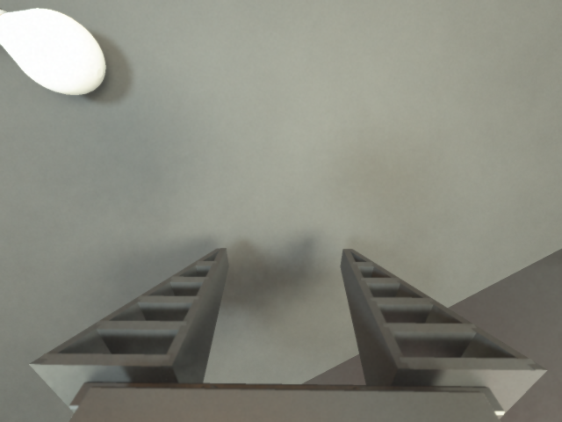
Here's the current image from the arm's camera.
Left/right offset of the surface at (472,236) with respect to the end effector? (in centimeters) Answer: Right 12.1cm
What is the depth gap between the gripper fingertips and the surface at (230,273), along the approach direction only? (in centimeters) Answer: About 1.7cm
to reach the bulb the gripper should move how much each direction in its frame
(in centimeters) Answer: Left 7.6cm; up 8.4cm; forward 0.2cm
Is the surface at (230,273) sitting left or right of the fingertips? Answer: Left
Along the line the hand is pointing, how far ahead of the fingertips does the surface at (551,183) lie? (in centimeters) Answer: About 4.9cm
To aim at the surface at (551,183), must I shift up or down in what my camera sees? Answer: Up
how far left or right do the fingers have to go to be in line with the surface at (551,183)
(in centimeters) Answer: Right 16.3cm
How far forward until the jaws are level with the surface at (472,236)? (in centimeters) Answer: About 3.9cm
